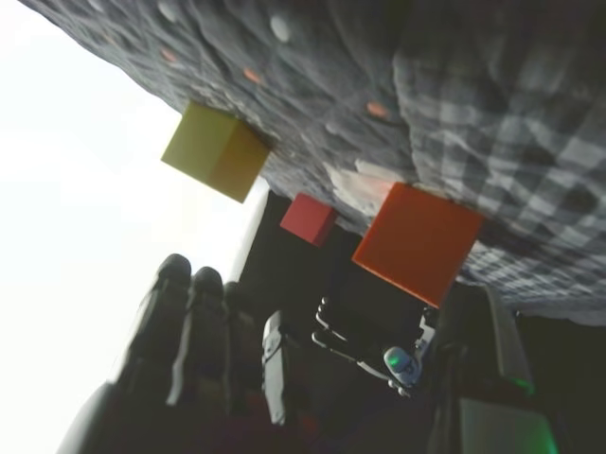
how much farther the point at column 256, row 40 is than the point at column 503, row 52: 0.032 metres
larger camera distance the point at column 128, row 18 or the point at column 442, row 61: The point at column 128, row 18
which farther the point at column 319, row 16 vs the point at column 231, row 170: The point at column 231, row 170
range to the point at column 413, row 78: 0.074 metres
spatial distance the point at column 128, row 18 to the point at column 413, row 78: 0.115 metres
